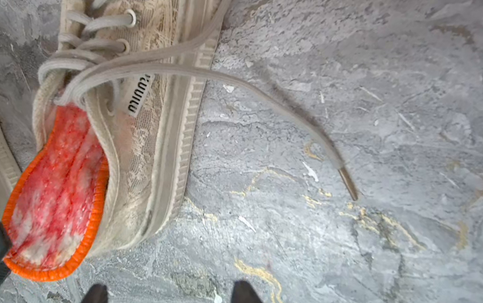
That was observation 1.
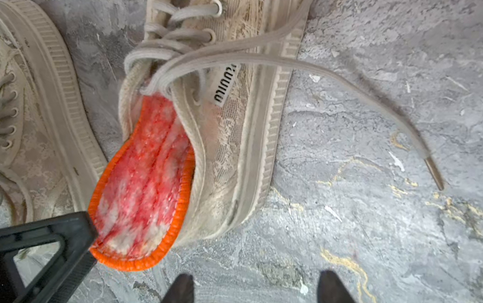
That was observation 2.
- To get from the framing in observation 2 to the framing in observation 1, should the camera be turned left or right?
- right
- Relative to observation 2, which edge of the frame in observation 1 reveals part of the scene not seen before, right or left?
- right
